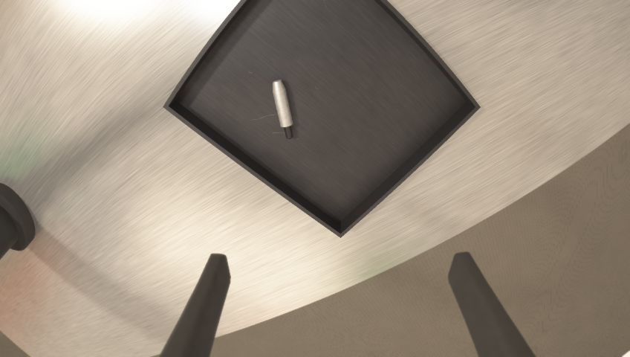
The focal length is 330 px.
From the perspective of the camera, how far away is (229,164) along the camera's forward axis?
10.45 inches

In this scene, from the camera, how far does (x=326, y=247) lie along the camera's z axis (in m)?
0.310

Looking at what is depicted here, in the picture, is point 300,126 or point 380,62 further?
point 300,126

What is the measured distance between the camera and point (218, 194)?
0.913 ft

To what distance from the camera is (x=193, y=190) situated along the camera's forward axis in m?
0.276

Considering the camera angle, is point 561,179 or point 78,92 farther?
point 561,179

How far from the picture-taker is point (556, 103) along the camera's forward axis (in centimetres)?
24.6

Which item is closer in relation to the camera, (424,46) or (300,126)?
(424,46)

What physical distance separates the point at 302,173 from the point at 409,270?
41.76 inches

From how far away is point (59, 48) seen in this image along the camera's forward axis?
20.6 centimetres

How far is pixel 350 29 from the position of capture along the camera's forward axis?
216mm

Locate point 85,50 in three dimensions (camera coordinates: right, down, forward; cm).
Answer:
(-19.0, -10.6, 21.1)

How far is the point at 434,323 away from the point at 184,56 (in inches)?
60.70

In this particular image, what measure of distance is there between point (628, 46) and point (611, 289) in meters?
2.263

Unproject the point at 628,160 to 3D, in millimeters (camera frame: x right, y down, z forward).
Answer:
(1434, -83, 1006)

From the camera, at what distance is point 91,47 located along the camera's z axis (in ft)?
0.690

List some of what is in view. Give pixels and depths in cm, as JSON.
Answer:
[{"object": "plug", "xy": [282, 107], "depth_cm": 23.2}, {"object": "tray", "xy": [336, 100], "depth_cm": 24.0}]

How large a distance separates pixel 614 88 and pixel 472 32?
0.200 metres
